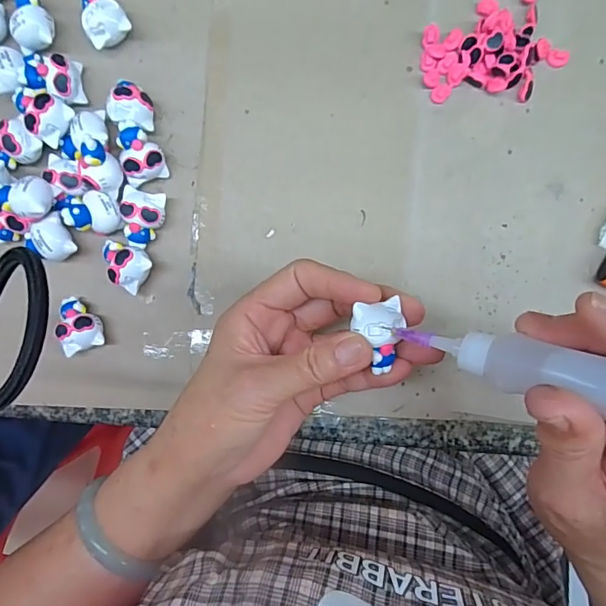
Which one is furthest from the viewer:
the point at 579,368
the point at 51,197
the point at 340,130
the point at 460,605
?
the point at 340,130

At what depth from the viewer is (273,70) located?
0.991 ft

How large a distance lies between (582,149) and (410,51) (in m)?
0.122

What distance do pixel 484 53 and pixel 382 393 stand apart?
209 mm

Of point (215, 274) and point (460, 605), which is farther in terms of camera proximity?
point (215, 274)

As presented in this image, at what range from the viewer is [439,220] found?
29.7 centimetres

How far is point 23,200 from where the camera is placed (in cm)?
25.9

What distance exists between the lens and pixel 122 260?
276 millimetres

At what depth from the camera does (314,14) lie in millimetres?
305

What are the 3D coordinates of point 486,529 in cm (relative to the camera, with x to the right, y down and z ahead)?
(12.9, 16.0, 32.0)

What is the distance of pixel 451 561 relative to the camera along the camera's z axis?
0.871 feet

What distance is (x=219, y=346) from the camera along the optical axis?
228 millimetres

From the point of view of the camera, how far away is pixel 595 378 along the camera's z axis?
15.4 cm

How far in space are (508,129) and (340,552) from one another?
26.6 cm

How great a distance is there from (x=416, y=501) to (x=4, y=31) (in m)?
0.393

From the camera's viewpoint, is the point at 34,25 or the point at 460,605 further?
the point at 34,25

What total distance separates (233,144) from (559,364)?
0.735 feet

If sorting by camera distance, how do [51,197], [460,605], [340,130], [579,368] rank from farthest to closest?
[340,130], [51,197], [460,605], [579,368]

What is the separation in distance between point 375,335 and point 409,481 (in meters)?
0.167

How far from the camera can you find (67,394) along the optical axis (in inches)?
11.50

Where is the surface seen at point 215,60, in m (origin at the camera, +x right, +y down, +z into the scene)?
(-0.054, -0.148, 0.303)

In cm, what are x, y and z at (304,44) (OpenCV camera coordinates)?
(0.1, -15.7, 30.5)
